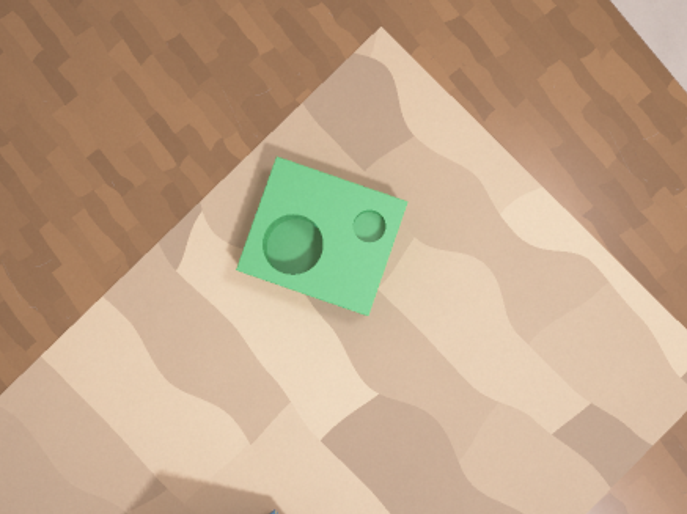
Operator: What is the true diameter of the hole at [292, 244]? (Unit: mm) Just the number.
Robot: 33
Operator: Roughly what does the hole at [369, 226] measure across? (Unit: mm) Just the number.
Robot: 18
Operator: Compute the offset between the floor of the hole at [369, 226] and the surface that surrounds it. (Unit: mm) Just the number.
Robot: 8
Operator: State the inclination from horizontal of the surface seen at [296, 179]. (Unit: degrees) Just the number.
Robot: 0
